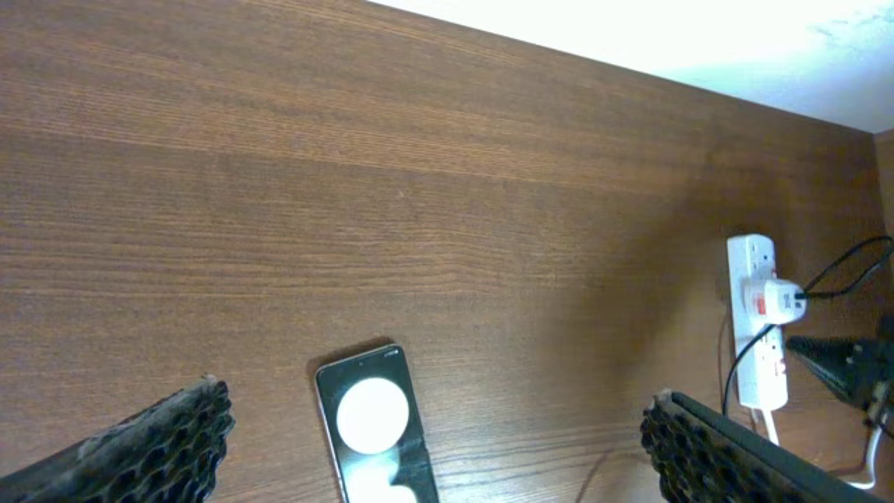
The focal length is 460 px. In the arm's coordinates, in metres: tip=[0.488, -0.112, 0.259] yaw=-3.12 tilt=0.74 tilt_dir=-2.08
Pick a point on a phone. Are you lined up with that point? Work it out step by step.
Phone: pixel (365, 389)
Spot straight below the gripper: (295, 351)
Error right in the picture ≈ 0.053 m
Error up in the picture ≈ -0.029 m
Picture right, in the arm's axes = (cos(yaw), sin(yaw)) = (cos(-3.12), sin(-3.12)) = (-1.000, -0.022)
Picture up, in the arm's axes = (-sin(yaw), cos(yaw)) = (0.022, -1.000)
Move = error right × picture right + error up × picture up = 0.053 × (-1.000, -0.022) + (-0.029) × (0.022, -1.000) = (-0.054, 0.028) m
New position = tip + move = (0.488, -0.112) + (-0.054, 0.028) = (0.434, -0.084) m
Length of the move = √((-0.054)² + 0.028²) = 0.061 m
Lined up (within 0.02 m)? 0.061 ≥ 0.02, so no
